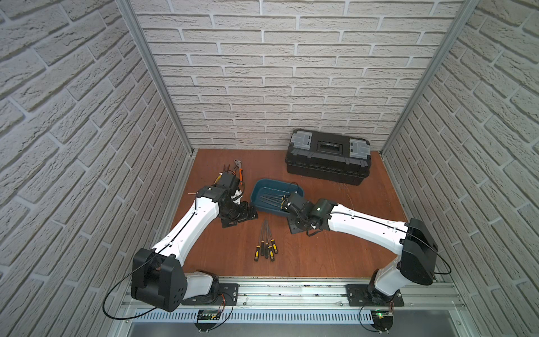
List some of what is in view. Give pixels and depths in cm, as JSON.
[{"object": "file four yellow black handle", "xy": [272, 255], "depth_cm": 83.7}, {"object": "file two yellow black handle", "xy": [262, 243], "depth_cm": 87.2}, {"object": "file five yellow black handle", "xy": [274, 248], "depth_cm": 85.6}, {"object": "file three yellow black handle", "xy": [266, 246], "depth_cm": 86.7}, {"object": "file one yellow black handle", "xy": [256, 258], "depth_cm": 83.1}, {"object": "black plastic toolbox", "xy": [332, 157], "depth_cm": 97.2}]
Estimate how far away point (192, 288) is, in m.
0.544
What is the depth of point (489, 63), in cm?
64.5
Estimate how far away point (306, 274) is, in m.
0.807
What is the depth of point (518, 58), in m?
0.565
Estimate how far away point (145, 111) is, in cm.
84.5
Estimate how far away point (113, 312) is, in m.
0.698
